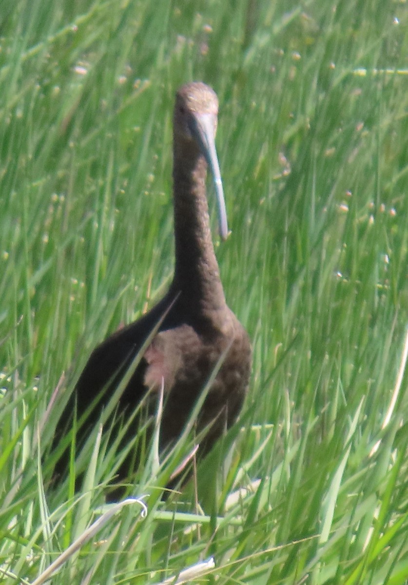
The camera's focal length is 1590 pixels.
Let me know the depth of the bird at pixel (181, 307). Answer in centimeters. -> 139.8 cm.
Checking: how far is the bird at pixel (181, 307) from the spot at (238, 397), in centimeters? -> 9.5 cm.
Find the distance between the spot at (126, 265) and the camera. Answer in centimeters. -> 138.4 cm.
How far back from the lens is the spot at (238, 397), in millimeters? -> 1408 mm.
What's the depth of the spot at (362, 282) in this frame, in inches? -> 56.9 in.
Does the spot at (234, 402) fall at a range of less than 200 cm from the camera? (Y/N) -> Y.
